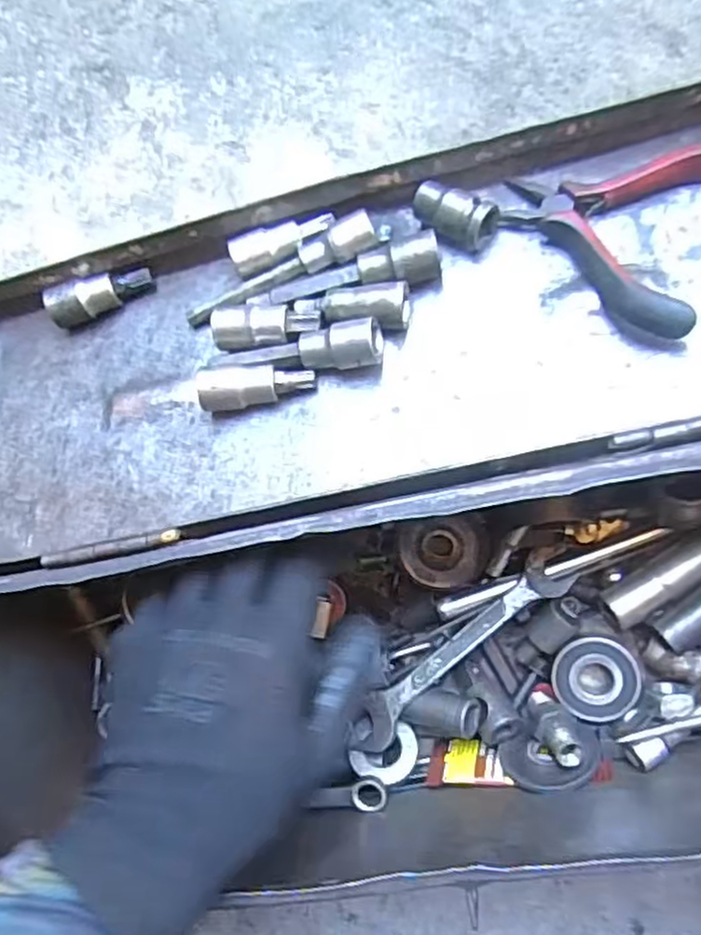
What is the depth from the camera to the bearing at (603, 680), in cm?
39.1
